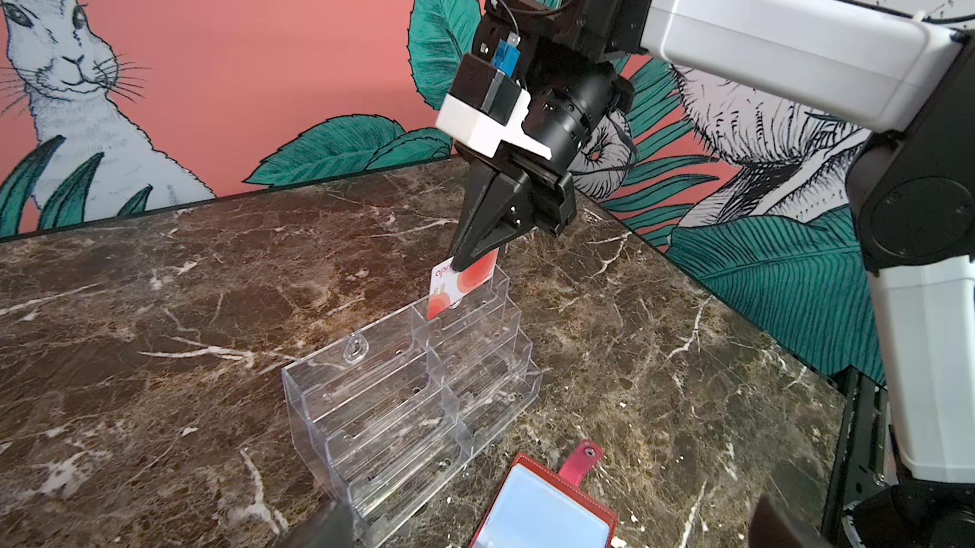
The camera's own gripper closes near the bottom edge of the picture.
Question: Say whether the arm needs to shift left or right to align with the white card. Reply in plain English.
Answer: Aligning the TCP with the white card requires a shift to the left.

Question: Teleop check — nudging the hand 32 centimetres forward, would it still be short of the white card?
Answer: No

